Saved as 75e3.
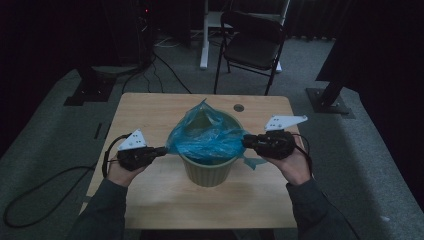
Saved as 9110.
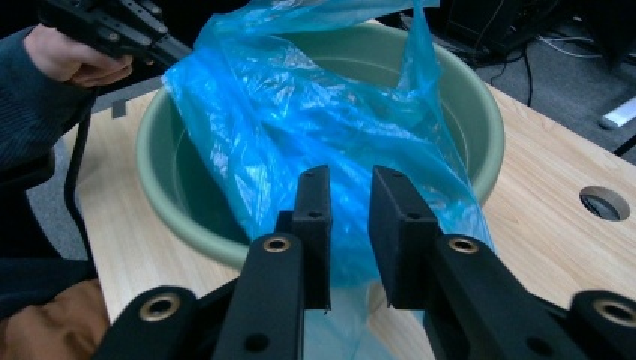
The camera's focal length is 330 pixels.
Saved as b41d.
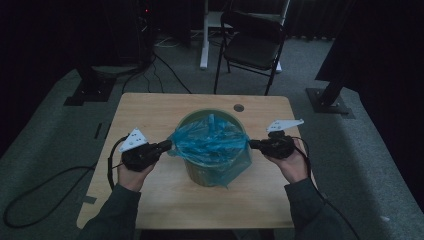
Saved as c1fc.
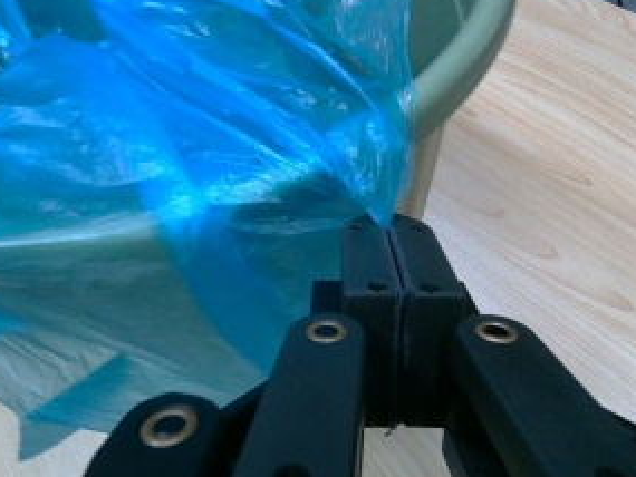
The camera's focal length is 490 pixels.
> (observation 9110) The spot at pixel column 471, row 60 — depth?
About 158.6 centimetres
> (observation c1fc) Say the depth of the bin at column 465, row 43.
About 11.5 centimetres
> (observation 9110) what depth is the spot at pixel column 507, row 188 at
About 39.7 centimetres
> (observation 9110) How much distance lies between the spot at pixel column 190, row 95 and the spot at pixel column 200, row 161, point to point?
About 5.9 centimetres
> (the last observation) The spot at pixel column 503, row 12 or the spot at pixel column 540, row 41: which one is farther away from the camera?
The spot at pixel column 540, row 41
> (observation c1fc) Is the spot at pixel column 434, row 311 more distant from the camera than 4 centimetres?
Yes
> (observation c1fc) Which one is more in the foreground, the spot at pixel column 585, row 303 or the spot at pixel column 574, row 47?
The spot at pixel column 585, row 303
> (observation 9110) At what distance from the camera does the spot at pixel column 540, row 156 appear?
About 42.6 centimetres
